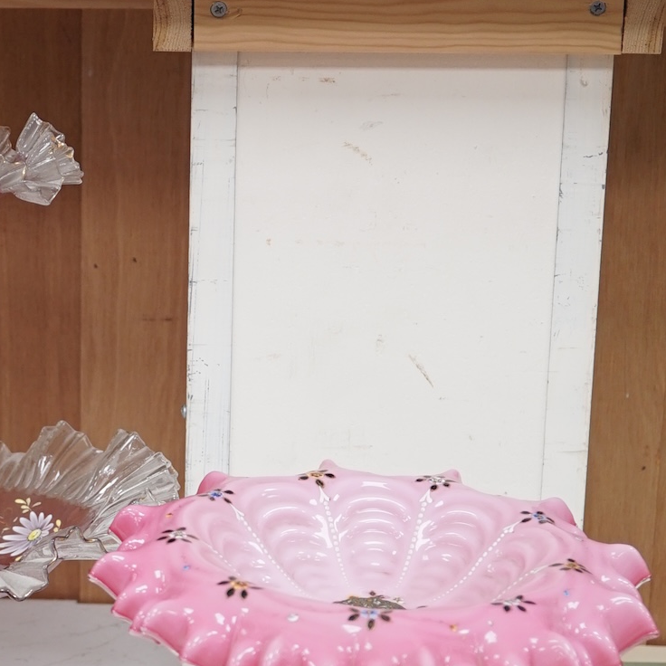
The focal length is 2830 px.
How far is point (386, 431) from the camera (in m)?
1.495
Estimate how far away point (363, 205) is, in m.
1.470
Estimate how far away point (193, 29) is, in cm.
143.8
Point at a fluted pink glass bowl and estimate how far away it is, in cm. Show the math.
Position in the image: (380, 591)
Edge pixels: (91, 570), (647, 613)
Size in the image = √((647 − 91)² + (613 − 570)²) = 558 px
True size ≈ 25.2 cm
Depth = focal length × true size / size in the image = 2830 × 25.2 / 558 = 127.8 cm
